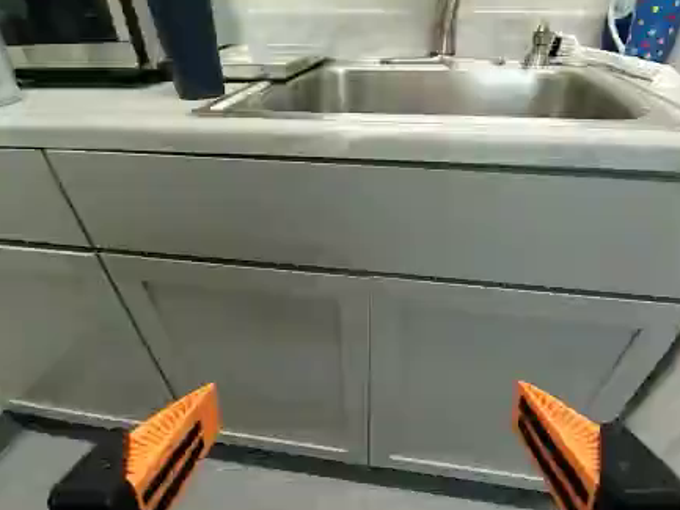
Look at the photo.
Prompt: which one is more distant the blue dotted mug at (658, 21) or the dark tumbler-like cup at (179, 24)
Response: My answer is the blue dotted mug.

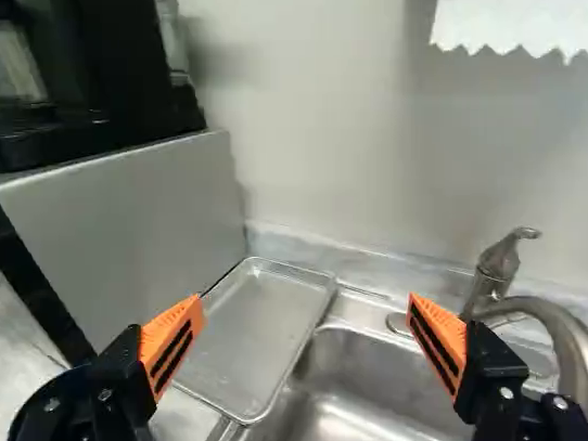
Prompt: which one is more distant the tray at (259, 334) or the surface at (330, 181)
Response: My answer is the surface at (330, 181).

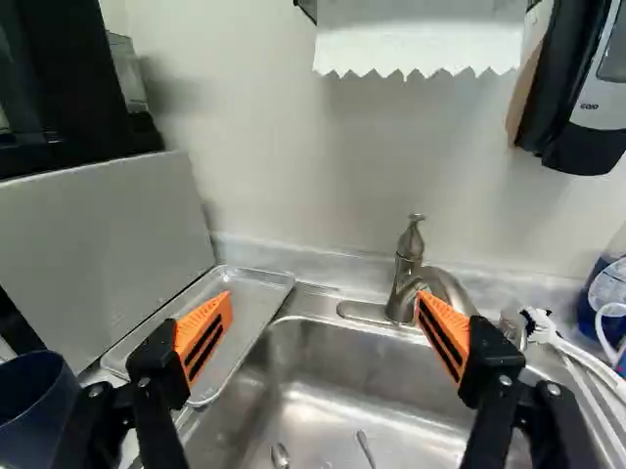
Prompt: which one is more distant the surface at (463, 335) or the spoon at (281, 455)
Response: My answer is the spoon at (281, 455).

